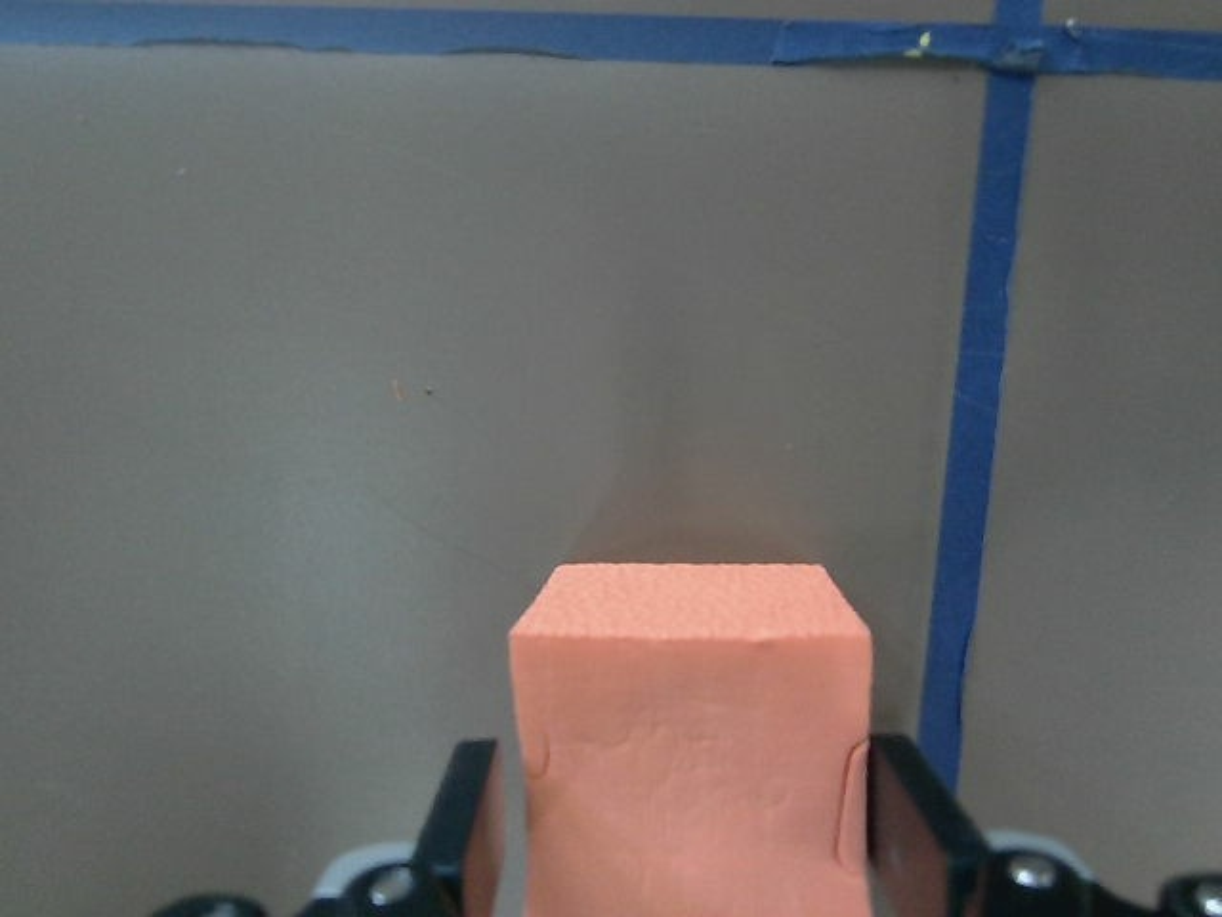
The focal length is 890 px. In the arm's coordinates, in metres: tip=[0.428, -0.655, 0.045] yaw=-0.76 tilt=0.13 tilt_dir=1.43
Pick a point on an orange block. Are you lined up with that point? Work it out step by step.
Orange block: at (694, 696)
Spot straight below the gripper: (680, 780)
Offset right in the picture ≈ 0.003 m
Offset up in the picture ≈ 0.020 m
Picture right, in the arm's axes = (cos(yaw), sin(yaw)) = (cos(-0.76), sin(-0.76)) = (0.725, -0.689)
Picture up, in the arm's axes = (-sin(yaw), cos(yaw)) = (0.689, 0.725)
Move = offset right × picture right + offset up × picture up = 0.003 × (0.725, -0.689) + 0.020 × (0.689, 0.725) = (0.016, 0.012) m
Target = tip + move = (0.428, -0.655) + (0.016, 0.012) = (0.444, -0.643) m
Length of the move = √(0.016² + 0.012²) = 0.02000 m
Lined up (within 0.02 m)? 0.02000 ≥ 0.02, so no
